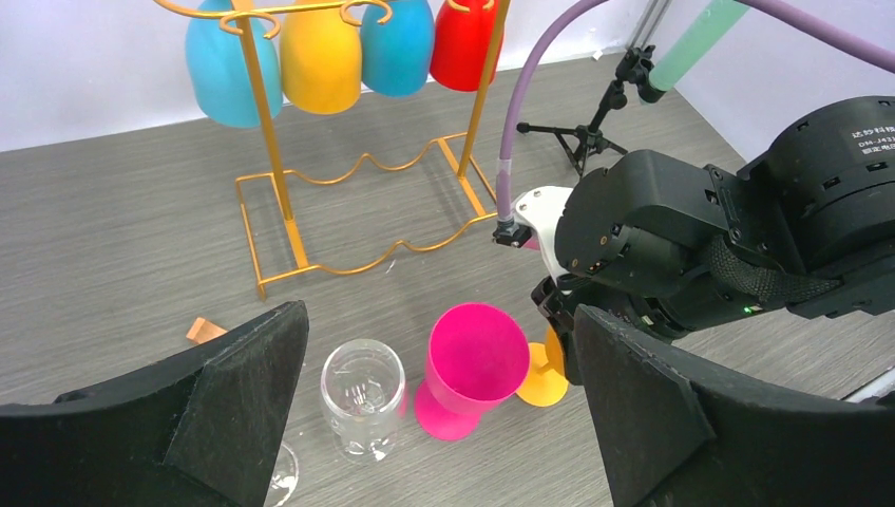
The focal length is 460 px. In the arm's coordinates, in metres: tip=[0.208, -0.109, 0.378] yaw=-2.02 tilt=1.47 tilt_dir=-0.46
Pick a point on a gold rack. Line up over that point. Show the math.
Gold rack: at (244, 34)
Where the gripper would land: (391, 479)
Error right in the image ≈ -0.138 m
Error up in the image ≈ 0.252 m
Image right, in the arm's axes = (cos(yaw), sin(yaw)) = (cos(-2.02), sin(-2.02)) = (-0.434, -0.901)
Image up, in the arm's axes = (-sin(yaw), cos(yaw)) = (0.901, -0.434)
Move = error right × image right + error up × image up = -0.138 × (-0.434, -0.901) + 0.252 × (0.901, -0.434) = (0.287, 0.015) m
Goal = tip + move = (0.208, -0.109) + (0.287, 0.015) = (0.495, -0.094) m
Length of the move = √(0.287² + 0.015²) = 0.287 m
Lined up before the move (within 0.02 m)? 0.287 ≥ 0.02, so no
